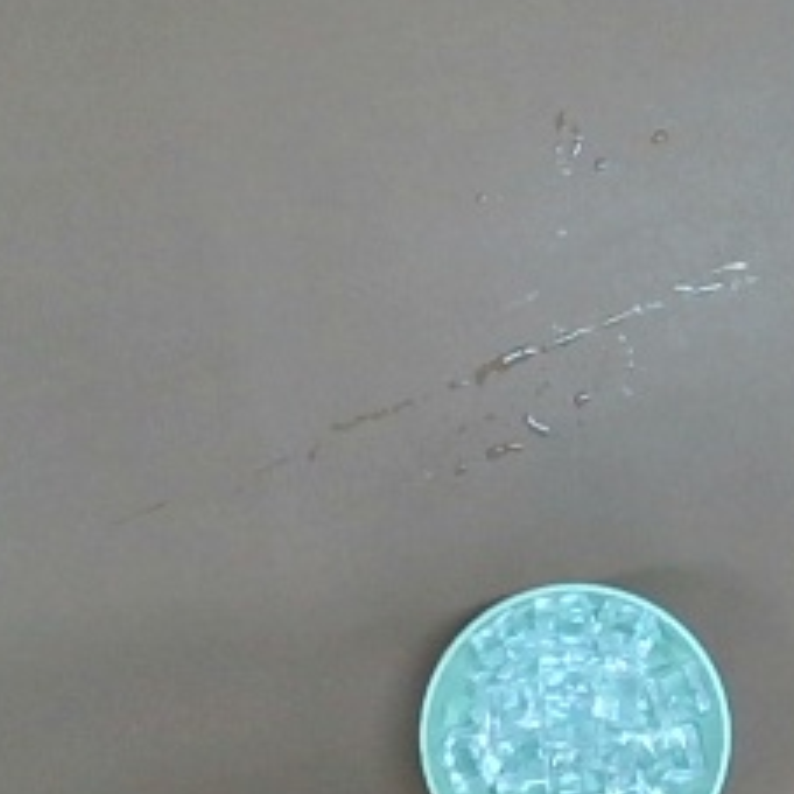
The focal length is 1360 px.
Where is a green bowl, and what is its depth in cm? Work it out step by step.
Pixel: (571, 778)
Opposite edges: (421, 736), (729, 736)
Apparent span = 729 − 421 = 308 px
Real span ≈ 13.5 cm
Depth = focal length × real span ÷ apparent span = 1360 × 13.5 ÷ 308 = 59.6 cm
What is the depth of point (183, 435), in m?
0.625
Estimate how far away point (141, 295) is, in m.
0.619
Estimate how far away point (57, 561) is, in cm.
62.9
